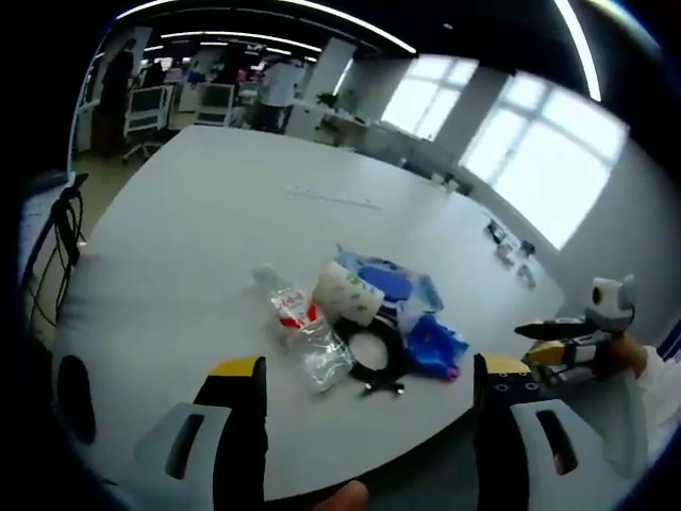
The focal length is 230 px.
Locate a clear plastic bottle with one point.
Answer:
(296,319)

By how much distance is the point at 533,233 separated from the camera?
189.5cm

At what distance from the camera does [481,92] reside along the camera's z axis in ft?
7.103

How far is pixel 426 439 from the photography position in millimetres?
220

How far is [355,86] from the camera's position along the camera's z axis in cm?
450.0

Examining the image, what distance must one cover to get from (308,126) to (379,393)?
326.9 cm

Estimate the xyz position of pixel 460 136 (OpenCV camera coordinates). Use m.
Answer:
(1.347, -1.729, 2.567)

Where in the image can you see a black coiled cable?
(375, 357)

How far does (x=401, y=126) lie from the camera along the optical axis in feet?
11.484

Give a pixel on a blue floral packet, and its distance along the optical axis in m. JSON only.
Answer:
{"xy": [434, 346], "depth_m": 0.331}

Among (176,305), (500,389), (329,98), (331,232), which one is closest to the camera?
(500,389)

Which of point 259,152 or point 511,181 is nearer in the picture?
point 259,152

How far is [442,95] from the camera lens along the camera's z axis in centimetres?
272.3

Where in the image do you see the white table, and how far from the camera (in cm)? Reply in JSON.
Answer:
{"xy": [213, 213], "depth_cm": 35.7}

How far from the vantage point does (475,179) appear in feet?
8.058

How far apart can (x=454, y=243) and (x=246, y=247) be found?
2.168ft

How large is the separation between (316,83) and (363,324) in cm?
579.1

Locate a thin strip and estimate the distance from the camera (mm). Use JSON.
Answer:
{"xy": [332, 197], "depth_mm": 601}

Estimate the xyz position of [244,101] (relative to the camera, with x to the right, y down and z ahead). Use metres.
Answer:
(-1.514, -2.046, 2.041)

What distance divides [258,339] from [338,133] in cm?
440.0

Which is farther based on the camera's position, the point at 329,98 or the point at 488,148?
the point at 329,98

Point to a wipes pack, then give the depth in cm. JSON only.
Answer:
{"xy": [388, 285], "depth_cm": 40.5}

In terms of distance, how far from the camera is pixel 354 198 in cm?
65.5
